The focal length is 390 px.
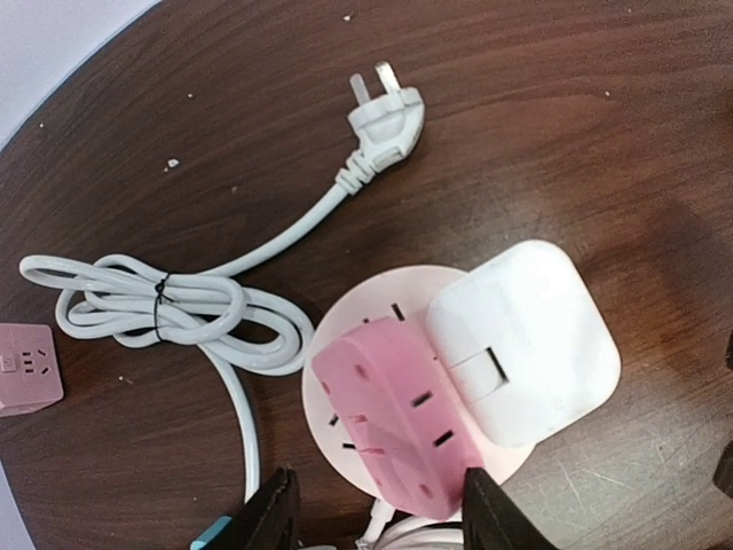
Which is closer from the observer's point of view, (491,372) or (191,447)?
(491,372)

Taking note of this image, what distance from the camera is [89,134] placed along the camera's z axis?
0.23 metres

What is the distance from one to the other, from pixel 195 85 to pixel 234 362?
180mm

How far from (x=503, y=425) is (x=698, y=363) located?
4.76 inches

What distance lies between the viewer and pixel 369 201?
184 millimetres

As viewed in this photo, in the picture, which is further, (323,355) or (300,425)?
(300,425)

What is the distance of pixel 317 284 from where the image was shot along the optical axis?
0.612 feet

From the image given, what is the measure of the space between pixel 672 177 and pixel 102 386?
0.37m

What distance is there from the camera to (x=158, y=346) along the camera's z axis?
0.20 m

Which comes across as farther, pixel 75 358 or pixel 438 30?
pixel 75 358

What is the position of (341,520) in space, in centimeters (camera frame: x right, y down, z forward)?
(-1.8, 12.3, 17.8)

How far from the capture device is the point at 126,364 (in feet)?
0.69

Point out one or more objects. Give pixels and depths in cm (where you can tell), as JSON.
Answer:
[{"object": "loose white cable", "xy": [160, 304]}, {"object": "pink socket block", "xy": [395, 418], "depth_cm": 11.5}, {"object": "dark worktop", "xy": [596, 115], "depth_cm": 16.3}, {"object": "white plug", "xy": [389, 124], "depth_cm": 15.9}]

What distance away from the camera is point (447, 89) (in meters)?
0.18

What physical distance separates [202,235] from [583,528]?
0.26 metres

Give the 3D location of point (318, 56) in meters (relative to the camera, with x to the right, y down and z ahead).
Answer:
(-0.033, -0.133, 0.195)

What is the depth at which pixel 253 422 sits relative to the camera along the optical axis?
0.623 feet

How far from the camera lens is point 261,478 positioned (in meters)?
0.19
